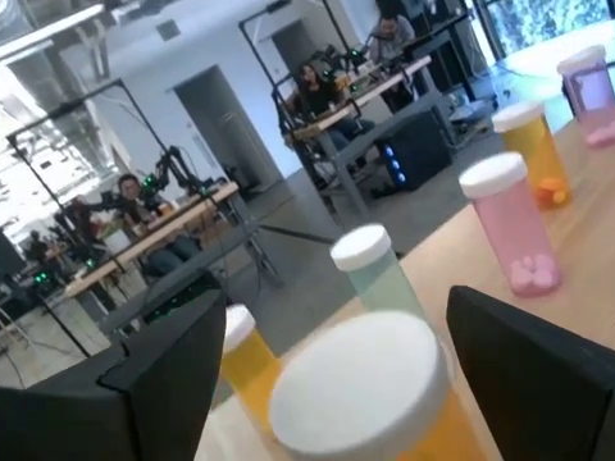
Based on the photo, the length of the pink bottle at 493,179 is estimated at 6.7 centimetres.
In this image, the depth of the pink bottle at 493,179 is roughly 17.6 centimetres.
